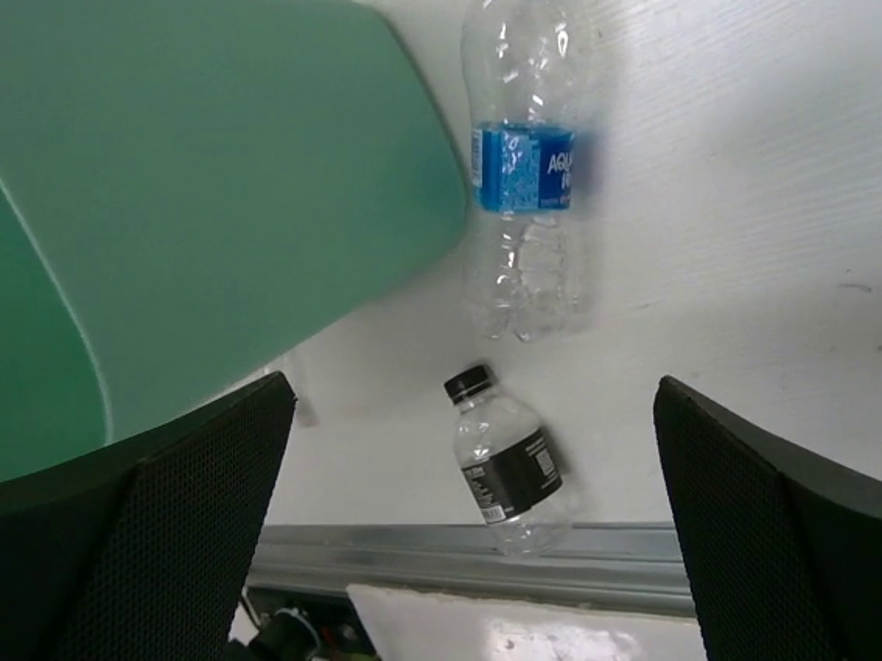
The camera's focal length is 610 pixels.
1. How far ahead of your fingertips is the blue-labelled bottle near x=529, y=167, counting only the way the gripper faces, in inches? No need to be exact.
7 inches.
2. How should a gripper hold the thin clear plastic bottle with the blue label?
Gently, to avoid crushing it
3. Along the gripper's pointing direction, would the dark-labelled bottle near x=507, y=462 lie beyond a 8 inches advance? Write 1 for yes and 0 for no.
0
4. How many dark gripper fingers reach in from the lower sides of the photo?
Two
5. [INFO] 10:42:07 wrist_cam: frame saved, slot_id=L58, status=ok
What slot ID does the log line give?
The slot ID is L58.
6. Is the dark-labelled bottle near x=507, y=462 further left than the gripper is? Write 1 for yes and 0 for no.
0
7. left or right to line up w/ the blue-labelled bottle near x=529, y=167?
Right.
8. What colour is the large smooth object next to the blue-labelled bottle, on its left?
Green
